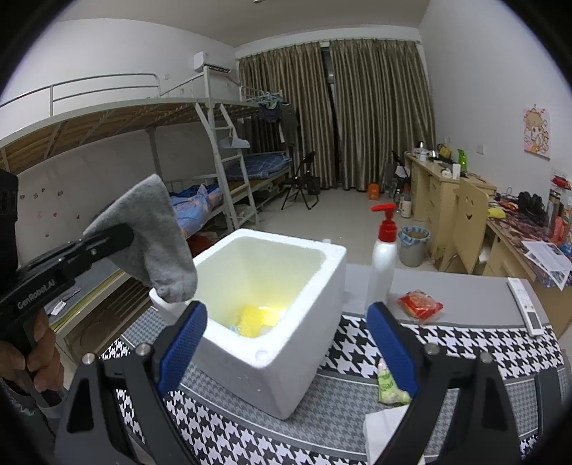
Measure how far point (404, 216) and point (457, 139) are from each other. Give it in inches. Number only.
49.5
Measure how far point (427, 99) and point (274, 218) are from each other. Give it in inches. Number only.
123.2
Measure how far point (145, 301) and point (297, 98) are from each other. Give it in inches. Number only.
143.5
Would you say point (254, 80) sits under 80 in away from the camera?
no
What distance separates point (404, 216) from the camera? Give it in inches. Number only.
97.1
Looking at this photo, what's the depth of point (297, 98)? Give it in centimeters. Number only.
316.6
